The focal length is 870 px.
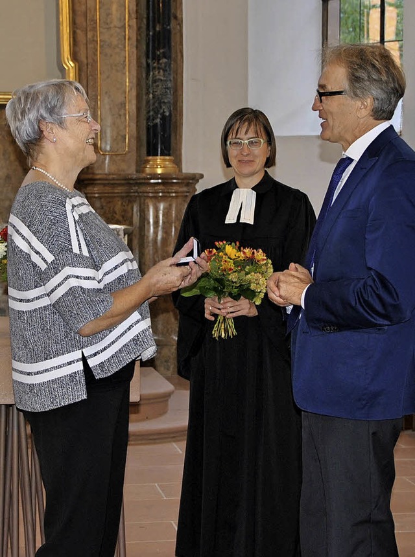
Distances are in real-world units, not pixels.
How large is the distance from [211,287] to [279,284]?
659 millimetres

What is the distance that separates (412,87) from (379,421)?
15.2 feet

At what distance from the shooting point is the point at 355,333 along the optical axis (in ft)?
8.66

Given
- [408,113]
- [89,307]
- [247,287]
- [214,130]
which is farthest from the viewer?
[214,130]

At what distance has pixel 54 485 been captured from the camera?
276 cm

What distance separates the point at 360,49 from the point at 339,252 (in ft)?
2.20

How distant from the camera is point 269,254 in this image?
3.79 m

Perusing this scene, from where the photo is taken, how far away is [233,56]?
8.07m

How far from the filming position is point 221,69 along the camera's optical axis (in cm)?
807

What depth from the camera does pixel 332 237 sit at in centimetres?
268

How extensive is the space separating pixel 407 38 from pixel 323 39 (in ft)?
5.16

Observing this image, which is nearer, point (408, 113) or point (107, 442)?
point (107, 442)

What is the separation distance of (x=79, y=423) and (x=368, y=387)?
2.98 feet

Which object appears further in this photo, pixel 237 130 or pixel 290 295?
pixel 237 130

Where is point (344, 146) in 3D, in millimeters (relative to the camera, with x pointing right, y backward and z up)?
(458, -2898, 443)

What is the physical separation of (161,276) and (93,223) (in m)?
0.29

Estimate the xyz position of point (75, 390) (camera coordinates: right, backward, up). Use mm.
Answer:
(-406, -2672, -346)

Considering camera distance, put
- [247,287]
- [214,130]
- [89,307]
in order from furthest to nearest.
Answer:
[214,130] > [247,287] > [89,307]

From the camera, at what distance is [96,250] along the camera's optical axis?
273 centimetres

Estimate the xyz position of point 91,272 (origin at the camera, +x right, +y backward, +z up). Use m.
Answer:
(-0.35, -2.63, 0.02)

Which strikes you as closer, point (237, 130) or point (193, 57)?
point (237, 130)

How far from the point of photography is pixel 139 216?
784 cm

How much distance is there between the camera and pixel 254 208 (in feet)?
12.7
